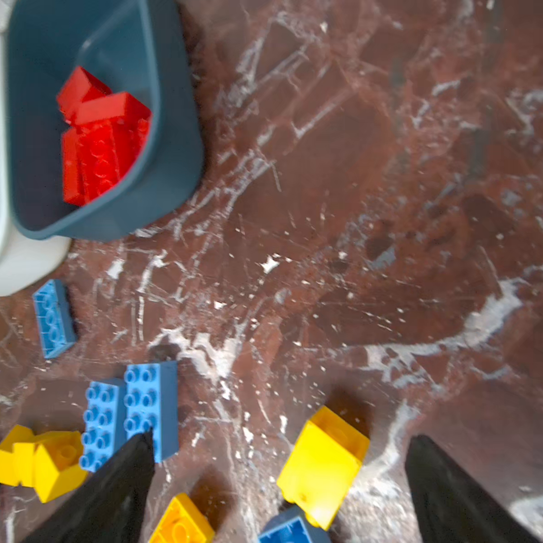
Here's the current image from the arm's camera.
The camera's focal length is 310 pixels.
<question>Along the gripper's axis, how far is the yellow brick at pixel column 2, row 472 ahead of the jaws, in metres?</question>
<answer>~0.11 metres.</answer>
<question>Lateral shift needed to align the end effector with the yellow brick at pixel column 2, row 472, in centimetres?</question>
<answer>Left: 25 centimetres.</answer>
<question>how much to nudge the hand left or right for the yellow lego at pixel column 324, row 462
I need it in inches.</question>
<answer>Right: 1 inch.</answer>
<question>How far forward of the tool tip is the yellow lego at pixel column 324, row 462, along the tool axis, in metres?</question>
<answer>~0.04 metres.</answer>
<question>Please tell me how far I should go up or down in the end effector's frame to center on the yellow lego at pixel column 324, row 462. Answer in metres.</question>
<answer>Shift 0.06 metres down.</answer>
